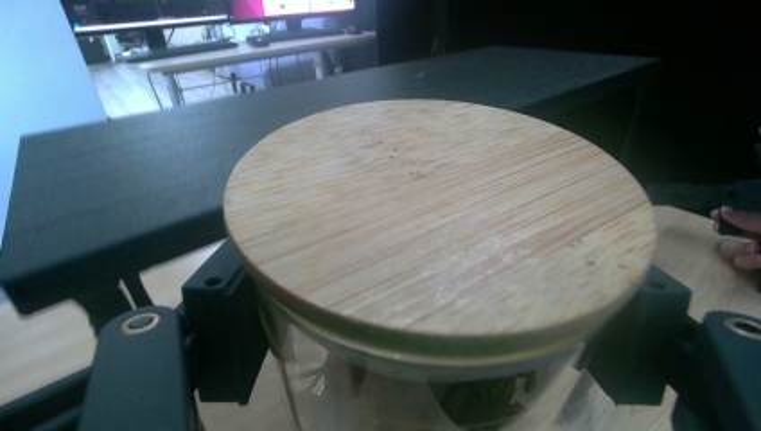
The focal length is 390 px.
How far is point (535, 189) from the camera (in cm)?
7.4
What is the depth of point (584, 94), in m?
0.299
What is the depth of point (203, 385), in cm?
7.4
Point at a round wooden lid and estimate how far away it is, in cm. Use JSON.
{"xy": [442, 228], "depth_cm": 6.5}
